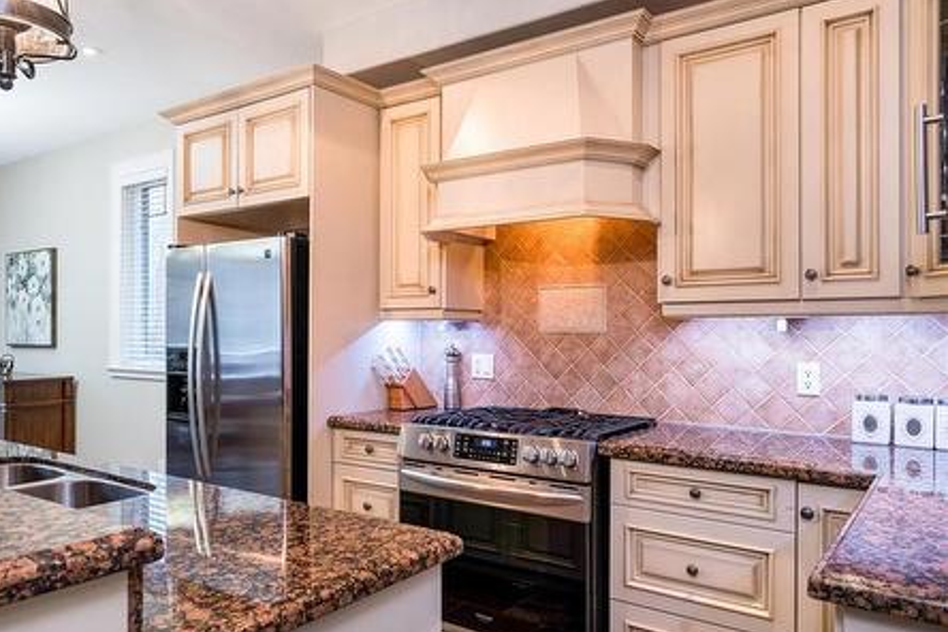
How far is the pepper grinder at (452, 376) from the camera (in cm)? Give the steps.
Opposite edges: (453, 343), (452, 409)
True span: about 31.0 cm
Span in the image = sqrt((453 - 452)^2 + (409 - 343)^2) = 66 px
Focal length: about 700 px
Depth = focal length * true span / span in the image = 700 * 31.0 / 66 = 328.8 cm
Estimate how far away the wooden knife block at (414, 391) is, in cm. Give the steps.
Opposite edges: (385, 400), (436, 400)
True span: about 24.2 cm
Span in the image = 436 - 385 = 51 px
Depth = focal length * true span / span in the image = 700 * 24.2 / 51 = 332.2 cm
